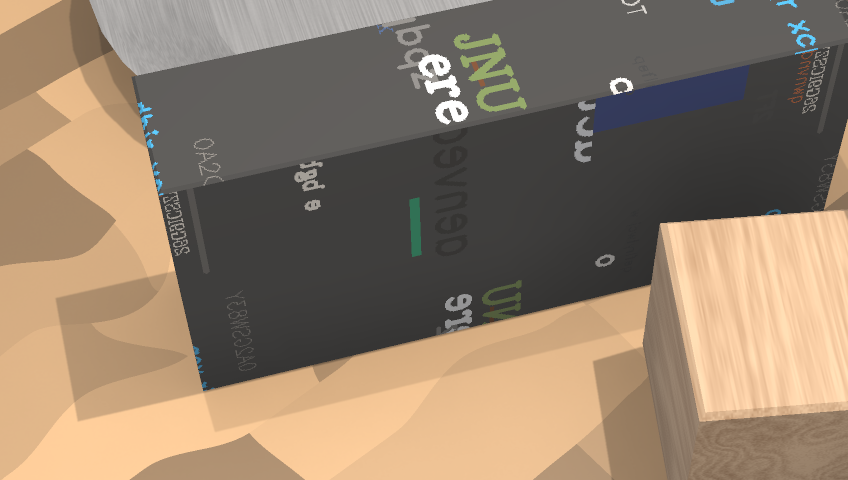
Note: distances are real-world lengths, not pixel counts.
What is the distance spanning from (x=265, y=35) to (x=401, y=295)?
0.399 ft

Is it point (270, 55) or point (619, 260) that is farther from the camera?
point (619, 260)

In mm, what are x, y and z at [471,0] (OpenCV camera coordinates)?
(15, -75, 555)

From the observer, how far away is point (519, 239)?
0.459m

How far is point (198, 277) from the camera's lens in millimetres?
435

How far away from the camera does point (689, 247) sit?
431mm

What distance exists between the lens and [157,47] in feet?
1.736

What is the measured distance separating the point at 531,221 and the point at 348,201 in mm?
53

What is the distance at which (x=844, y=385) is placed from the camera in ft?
1.336

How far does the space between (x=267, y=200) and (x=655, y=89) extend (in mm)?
96

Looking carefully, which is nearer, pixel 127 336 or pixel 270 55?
pixel 270 55

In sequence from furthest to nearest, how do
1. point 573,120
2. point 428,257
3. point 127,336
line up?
point 127,336, point 428,257, point 573,120

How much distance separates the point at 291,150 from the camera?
0.413 meters

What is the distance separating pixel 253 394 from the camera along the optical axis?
1.560 ft

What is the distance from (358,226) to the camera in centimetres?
43.7

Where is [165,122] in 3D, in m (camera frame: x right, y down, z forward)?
(-0.061, -0.028, 0.419)

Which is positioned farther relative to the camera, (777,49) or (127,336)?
(127,336)

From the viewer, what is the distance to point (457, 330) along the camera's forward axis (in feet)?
1.593

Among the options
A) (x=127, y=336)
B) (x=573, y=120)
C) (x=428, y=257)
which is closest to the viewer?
(x=573, y=120)

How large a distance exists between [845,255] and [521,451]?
0.098 meters

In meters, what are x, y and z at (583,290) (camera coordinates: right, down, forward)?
(0.044, 0.014, 0.487)

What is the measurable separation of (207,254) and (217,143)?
0.030m

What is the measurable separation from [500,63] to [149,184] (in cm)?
13.7
